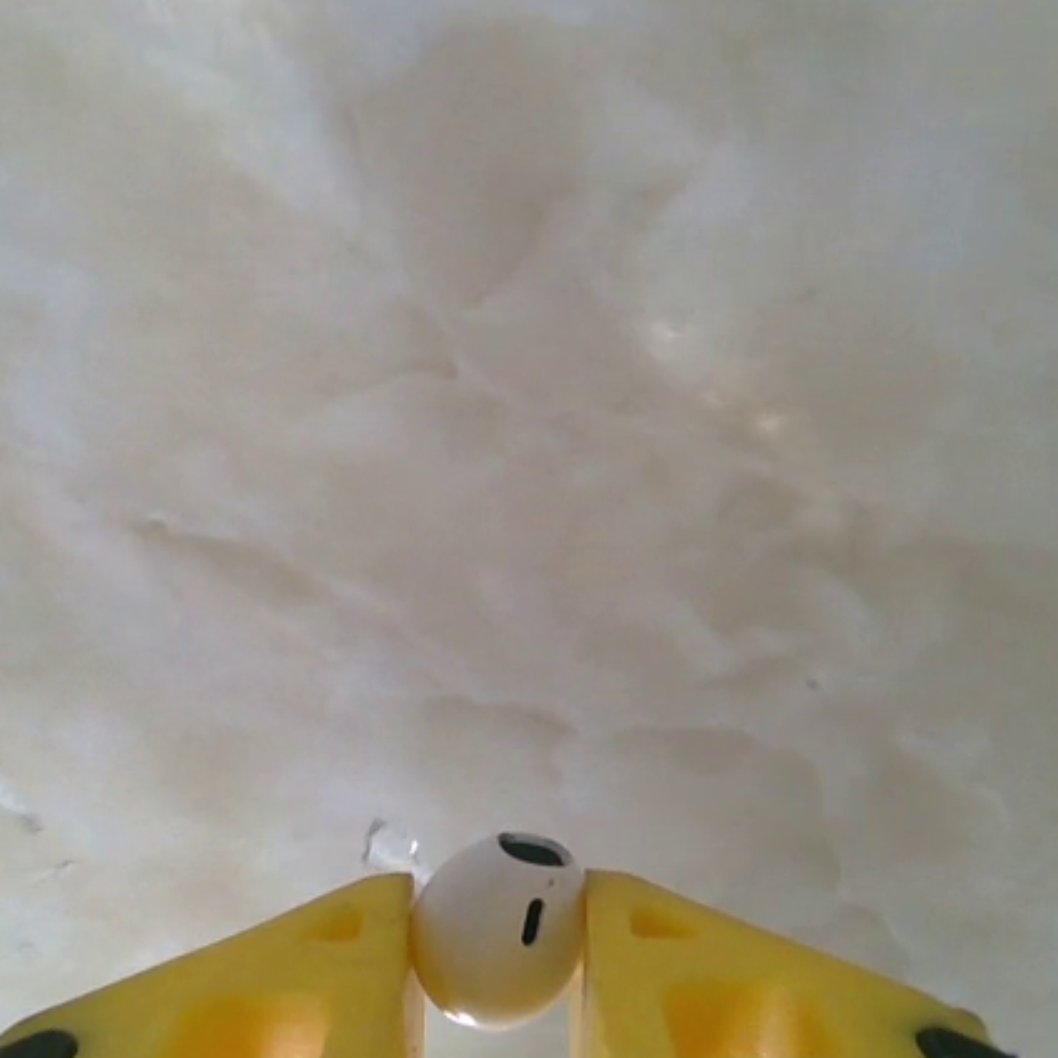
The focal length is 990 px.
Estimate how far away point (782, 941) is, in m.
0.076
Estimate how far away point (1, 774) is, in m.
0.124
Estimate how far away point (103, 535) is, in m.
0.109
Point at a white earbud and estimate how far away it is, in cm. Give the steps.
Pixel: (495, 919)
Opposite edges: (494, 1025), (502, 835)
Span in pixels = √((502 − 494)² + (1025 − 835)²) = 190 px
Real span ≈ 1.5 cm
Distance from the camera = focal length × real span / span in pixels = 990 × 1.5 / 190 = 7.8 cm
